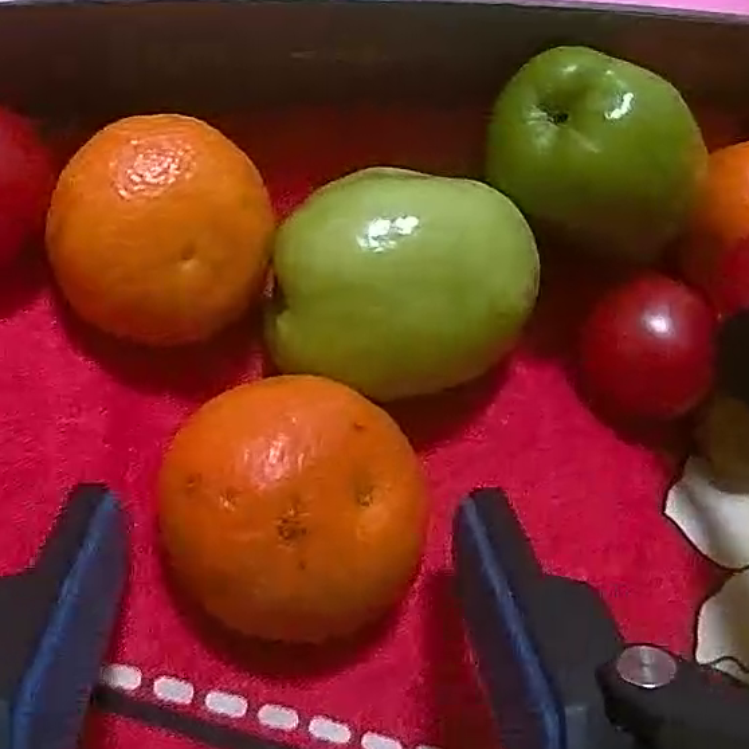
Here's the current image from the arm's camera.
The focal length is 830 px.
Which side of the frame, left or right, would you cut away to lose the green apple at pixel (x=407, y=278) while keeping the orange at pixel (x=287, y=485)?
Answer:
right
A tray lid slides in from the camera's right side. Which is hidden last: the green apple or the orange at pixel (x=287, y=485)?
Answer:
the orange
